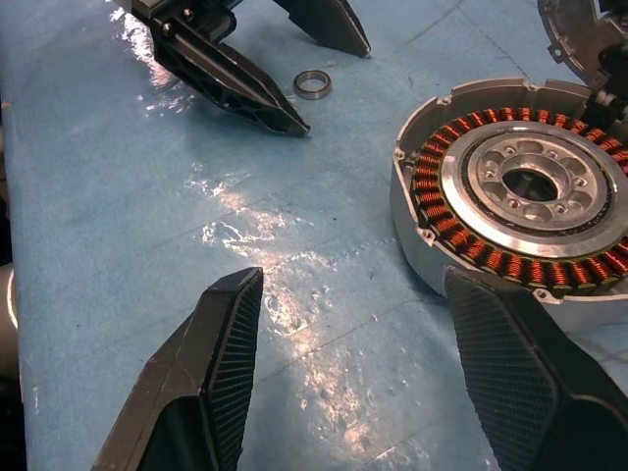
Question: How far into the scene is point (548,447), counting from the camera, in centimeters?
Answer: 6.2 cm.

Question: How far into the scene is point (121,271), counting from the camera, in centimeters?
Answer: 15.9 cm.

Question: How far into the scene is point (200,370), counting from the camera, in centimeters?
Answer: 6.4 cm.

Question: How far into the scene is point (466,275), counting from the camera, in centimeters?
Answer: 9.9 cm.

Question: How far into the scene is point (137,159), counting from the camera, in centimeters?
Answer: 19.3 cm.

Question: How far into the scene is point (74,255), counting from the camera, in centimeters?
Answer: 16.5 cm.

